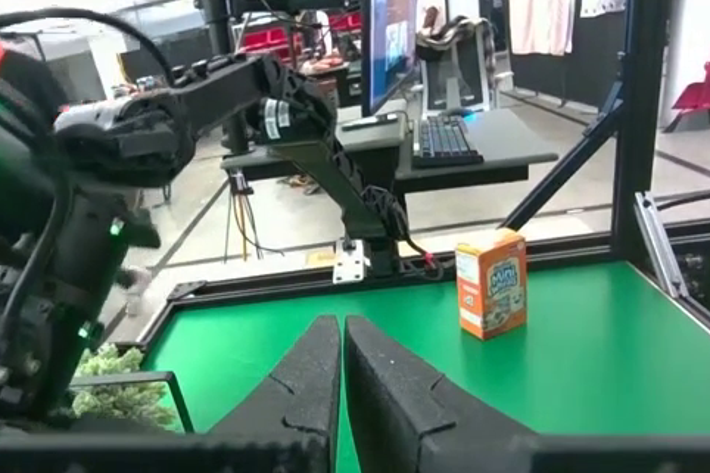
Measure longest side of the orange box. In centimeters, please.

12.9 centimeters.

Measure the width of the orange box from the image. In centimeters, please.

8.1 centimeters.

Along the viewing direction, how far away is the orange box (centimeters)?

56.3 centimeters.

